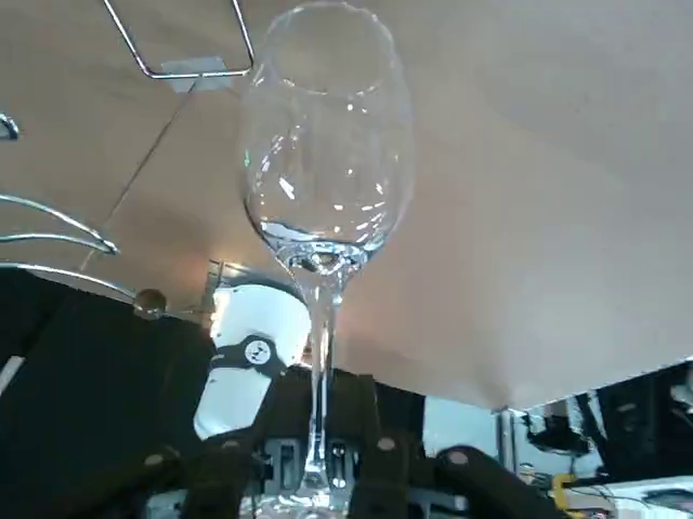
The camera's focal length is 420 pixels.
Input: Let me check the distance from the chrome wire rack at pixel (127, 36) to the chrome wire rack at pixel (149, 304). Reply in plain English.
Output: The distance of the chrome wire rack at pixel (127, 36) from the chrome wire rack at pixel (149, 304) is about 11.0 inches.
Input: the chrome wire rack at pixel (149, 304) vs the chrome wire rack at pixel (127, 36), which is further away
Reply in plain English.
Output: Of the chrome wire rack at pixel (149, 304) and the chrome wire rack at pixel (127, 36), the camera is farther from the chrome wire rack at pixel (127, 36).
